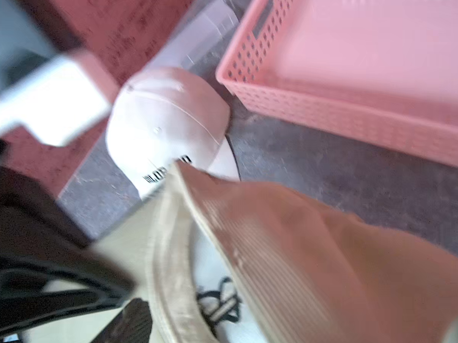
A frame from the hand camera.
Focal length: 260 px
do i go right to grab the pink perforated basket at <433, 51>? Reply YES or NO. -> YES
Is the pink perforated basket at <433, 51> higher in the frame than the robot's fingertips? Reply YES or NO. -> YES.
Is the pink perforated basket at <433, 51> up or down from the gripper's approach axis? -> You'd move up.
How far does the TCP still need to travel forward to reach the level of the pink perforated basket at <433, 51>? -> 284 mm along the approach axis.
